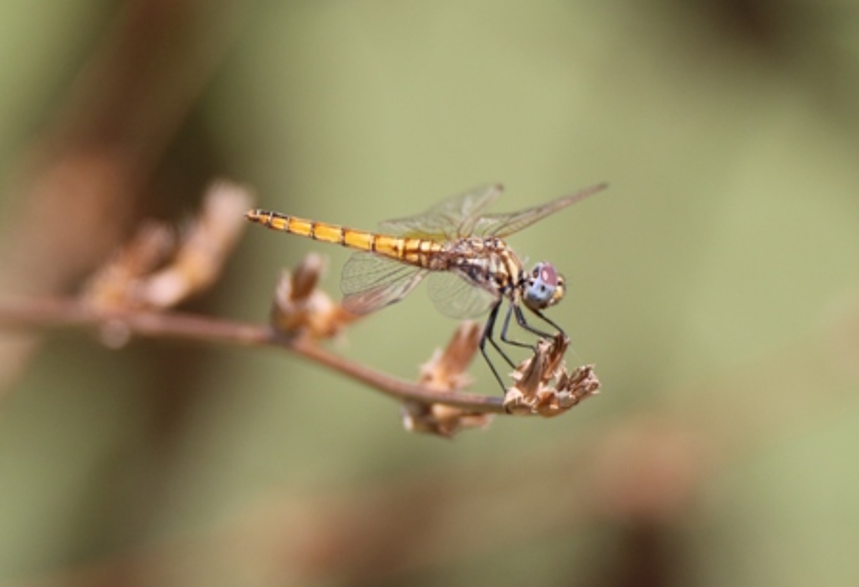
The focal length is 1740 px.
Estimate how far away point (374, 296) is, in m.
0.181
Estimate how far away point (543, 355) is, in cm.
15.8
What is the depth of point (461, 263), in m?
0.190
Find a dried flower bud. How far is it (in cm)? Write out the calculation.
Position in the image: (200, 248)
Edge pixels: (158, 305), (244, 188)
Size in pixels = sqrt((244 - 158)^2 + (305 - 188)^2) = 145 px
Actual size ≈ 1.7 cm
Depth = focal length * actual size / size in pixels = 1740 * 1.7 / 145 = 20.4 cm
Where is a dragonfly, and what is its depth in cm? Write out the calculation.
Position in the image: (447, 261)
Edge pixels: (248, 215), (562, 277)
Size in pixels = sqrt((562 - 248)^2 + (277 - 215)^2) = 320 px
Actual size ≈ 3.5 cm
Depth = focal length * actual size / size in pixels = 1740 * 3.5 / 320 = 19.0 cm
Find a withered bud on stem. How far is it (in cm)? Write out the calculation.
Position in the image: (451, 382)
Edge pixels: (432, 432), (468, 321)
Size in pixels = sqrt((468 - 432)^2 + (432 - 321)^2) = 117 px
Actual size ≈ 1.1 cm
Depth = focal length * actual size / size in pixels = 1740 * 1.1 / 117 = 16.4 cm
